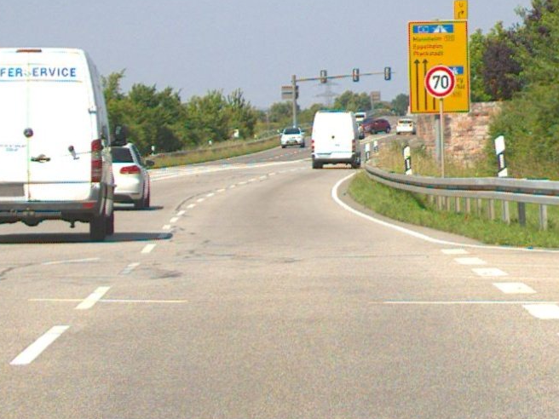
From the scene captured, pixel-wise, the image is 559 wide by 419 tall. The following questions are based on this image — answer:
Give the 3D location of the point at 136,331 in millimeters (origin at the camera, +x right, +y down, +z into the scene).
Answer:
(-995, 846, 20406)

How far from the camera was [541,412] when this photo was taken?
14383 mm

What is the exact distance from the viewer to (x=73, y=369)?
681 inches

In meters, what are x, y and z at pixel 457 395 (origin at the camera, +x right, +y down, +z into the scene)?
(0.93, 0.97, 15.28)

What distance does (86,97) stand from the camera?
38730mm

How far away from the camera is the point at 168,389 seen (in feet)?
52.3

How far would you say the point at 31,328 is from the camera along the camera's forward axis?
67.7 feet

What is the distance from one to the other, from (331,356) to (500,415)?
3.61m

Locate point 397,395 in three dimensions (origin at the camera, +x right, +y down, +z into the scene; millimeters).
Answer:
(617, 968, 15265)

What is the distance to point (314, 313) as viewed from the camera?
22.1m

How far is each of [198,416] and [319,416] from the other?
60 centimetres

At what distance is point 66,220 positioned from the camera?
130ft

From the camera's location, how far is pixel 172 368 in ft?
56.8

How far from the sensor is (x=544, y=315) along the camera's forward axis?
2108cm

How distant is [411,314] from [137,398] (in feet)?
21.5
